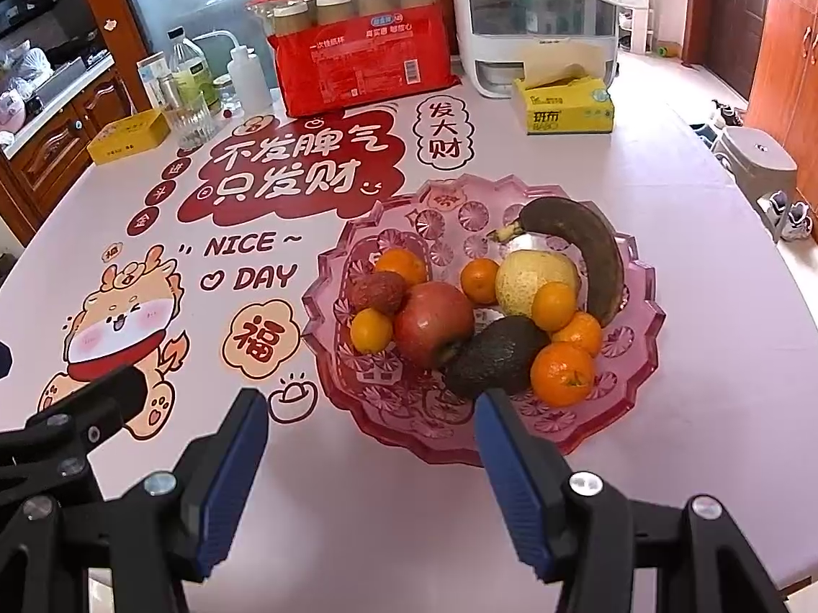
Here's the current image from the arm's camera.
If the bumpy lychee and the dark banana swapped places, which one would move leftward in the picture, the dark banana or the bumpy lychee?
The dark banana.
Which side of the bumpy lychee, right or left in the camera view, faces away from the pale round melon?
Left.
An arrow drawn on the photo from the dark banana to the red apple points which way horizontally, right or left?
Left.
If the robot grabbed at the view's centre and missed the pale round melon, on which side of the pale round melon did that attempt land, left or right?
Left.
